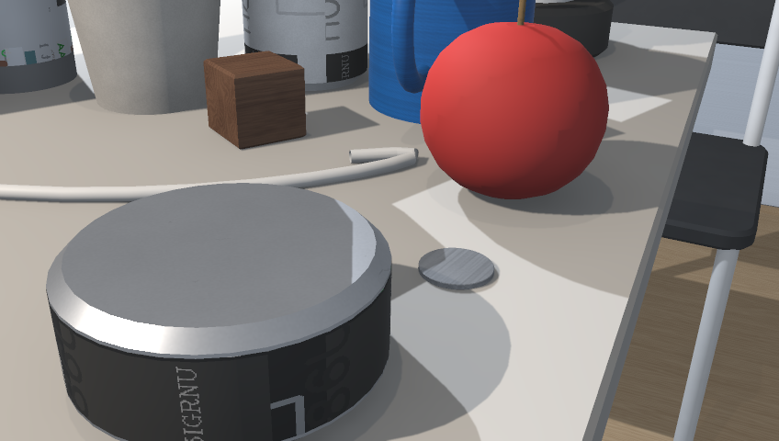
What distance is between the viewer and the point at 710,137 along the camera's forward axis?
1407 mm

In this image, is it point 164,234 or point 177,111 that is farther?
point 177,111

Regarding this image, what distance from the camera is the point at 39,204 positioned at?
29.8cm

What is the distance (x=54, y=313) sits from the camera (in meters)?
0.177

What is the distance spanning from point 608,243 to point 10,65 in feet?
1.071

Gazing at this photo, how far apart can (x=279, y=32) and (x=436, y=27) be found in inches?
3.82

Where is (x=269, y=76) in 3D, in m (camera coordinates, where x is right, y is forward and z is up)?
(-0.053, 0.348, 0.064)

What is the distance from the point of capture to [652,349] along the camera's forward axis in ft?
5.266

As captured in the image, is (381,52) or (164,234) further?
(381,52)

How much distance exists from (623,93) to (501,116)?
204 mm

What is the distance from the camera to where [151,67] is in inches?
15.10

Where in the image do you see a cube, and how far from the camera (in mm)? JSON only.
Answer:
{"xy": [255, 98], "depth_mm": 348}

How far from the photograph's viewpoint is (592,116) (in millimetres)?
280

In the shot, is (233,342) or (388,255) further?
(388,255)

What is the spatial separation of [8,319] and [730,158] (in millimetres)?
1290

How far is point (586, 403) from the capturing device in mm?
198

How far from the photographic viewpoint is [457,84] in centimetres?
28.0

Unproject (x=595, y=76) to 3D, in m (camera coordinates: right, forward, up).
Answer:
(0.075, 0.284, 0.052)
